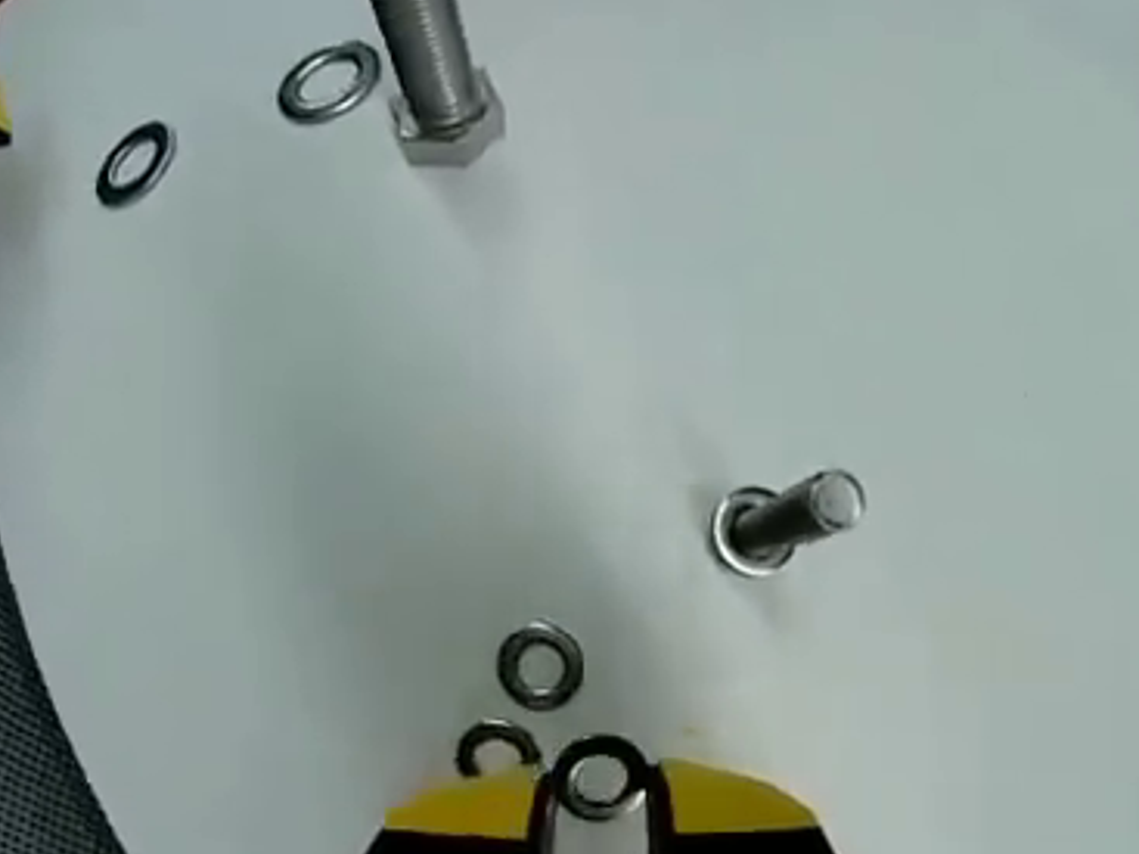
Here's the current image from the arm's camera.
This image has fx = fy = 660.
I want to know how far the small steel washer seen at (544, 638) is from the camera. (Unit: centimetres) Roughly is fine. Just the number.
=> 14
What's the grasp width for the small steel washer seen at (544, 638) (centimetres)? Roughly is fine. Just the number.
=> 2
